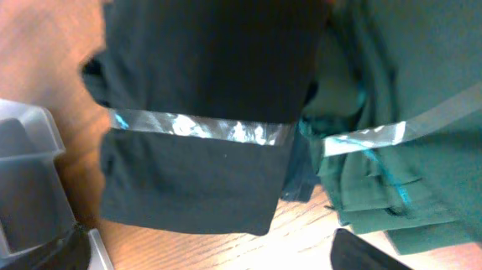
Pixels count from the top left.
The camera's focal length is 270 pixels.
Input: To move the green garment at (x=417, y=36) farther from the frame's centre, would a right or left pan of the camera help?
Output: Left
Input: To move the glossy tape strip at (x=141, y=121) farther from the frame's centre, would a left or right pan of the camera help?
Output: Right
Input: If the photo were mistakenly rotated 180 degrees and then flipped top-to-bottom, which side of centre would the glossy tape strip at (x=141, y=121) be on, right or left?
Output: Right
